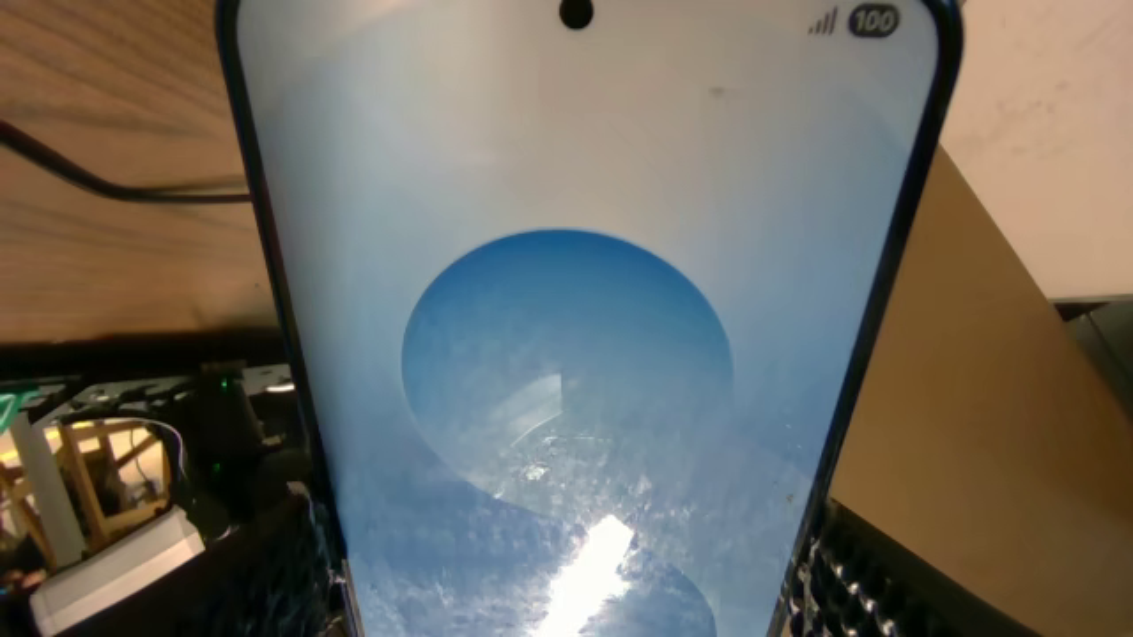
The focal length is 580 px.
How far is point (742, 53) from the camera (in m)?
0.06
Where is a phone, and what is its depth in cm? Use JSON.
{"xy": [588, 188], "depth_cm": 6.6}
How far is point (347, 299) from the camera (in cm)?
7.3
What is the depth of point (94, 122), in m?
0.21
